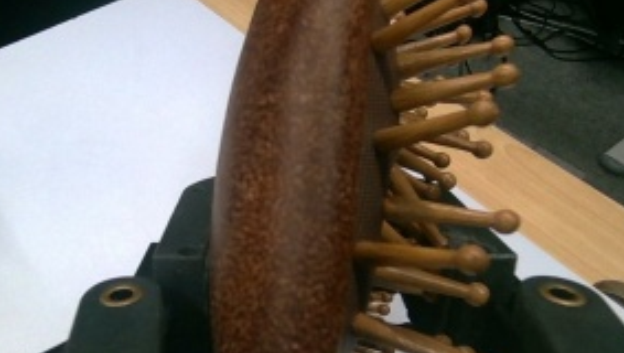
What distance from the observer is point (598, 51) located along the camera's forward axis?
163.0 cm

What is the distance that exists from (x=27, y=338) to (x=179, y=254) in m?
0.272

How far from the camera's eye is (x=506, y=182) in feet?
1.293

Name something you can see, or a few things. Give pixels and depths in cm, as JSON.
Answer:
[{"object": "brush", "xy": [289, 193], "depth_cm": 6.0}]

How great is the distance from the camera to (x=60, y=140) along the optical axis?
39.0 centimetres

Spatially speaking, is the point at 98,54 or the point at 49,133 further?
the point at 98,54

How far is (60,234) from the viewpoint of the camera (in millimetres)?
330

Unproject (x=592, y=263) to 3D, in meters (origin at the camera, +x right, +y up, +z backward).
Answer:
(0.194, -0.061, -0.349)

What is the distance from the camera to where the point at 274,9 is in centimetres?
6.4

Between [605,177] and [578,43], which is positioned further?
[578,43]

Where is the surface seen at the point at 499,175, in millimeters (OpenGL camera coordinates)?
(149, 1, -398)

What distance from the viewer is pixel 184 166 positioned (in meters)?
0.377

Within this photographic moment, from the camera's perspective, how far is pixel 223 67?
0.458 metres

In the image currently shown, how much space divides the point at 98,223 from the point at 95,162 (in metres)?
0.063

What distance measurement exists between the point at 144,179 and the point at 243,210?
0.328 m

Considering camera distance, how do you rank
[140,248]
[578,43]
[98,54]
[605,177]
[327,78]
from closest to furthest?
[327,78] < [140,248] < [98,54] < [605,177] < [578,43]

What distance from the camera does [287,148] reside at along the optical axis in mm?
60

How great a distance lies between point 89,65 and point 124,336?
461 millimetres
